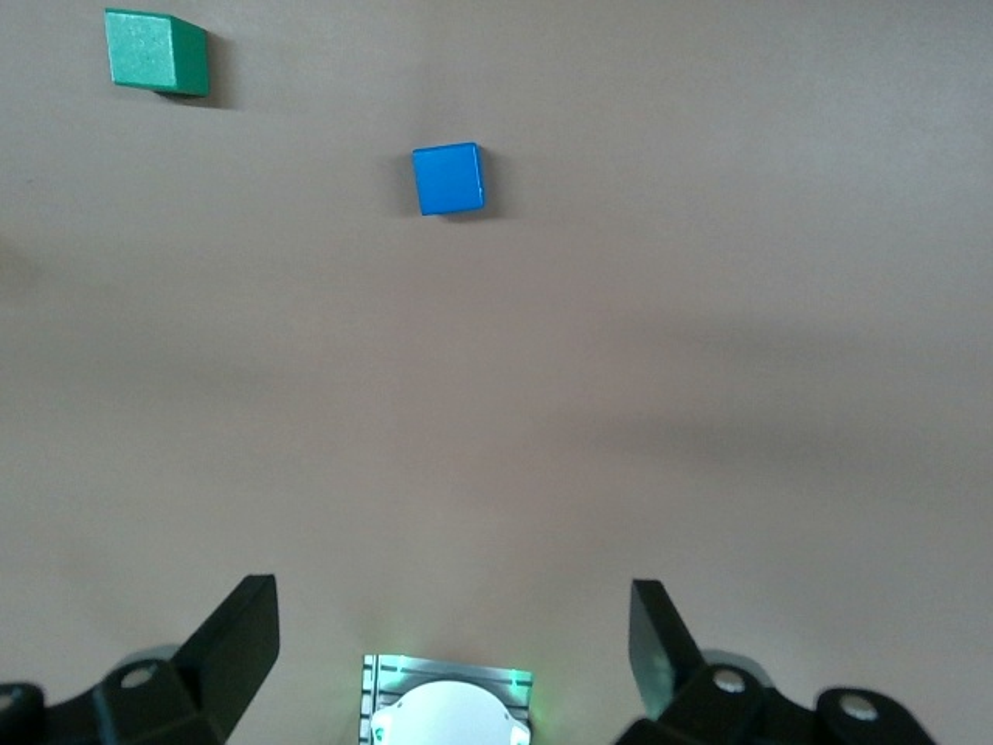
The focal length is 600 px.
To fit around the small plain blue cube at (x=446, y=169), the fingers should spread 5 cm.
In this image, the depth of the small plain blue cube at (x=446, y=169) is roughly 46 cm.
